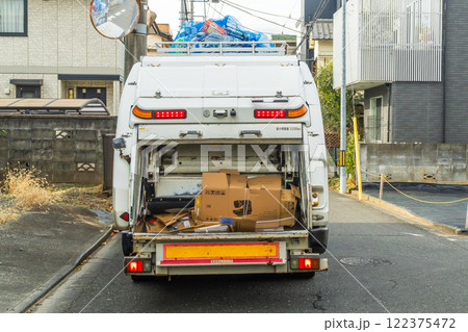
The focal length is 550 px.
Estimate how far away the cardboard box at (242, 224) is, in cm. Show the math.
Edges: (232, 224), (256, 225)
Real size ≈ 25.3 cm
Size in the image = √((256 - 232)² + (225 - 224)²) = 24 px
Depth = focal length · real size / size in the image = 550 · 25.3 / 24 = 579.8 cm
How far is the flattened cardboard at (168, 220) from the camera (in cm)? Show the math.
Edges: (154, 216), (187, 214)
Real size ≈ 38.6 cm
Size in the image = √((187 - 154)² + (216 - 214)²) = 33 px
Depth = focal length · real size / size in the image = 550 · 38.6 / 33 = 643.3 cm
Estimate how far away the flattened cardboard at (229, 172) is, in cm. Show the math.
Edges: (219, 170), (239, 172)
Real size ≈ 24.5 cm
Size in the image = √((239 - 219)² + (172 - 170)²) = 20 px
Depth = focal length · real size / size in the image = 550 · 24.5 / 20 = 673.8 cm
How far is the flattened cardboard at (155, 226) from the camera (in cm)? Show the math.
Edges: (145, 226), (166, 226)
Real size ≈ 23.8 cm
Size in the image = 166 - 145 = 21 px
Depth = focal length · real size / size in the image = 550 · 23.8 / 21 = 623.3 cm
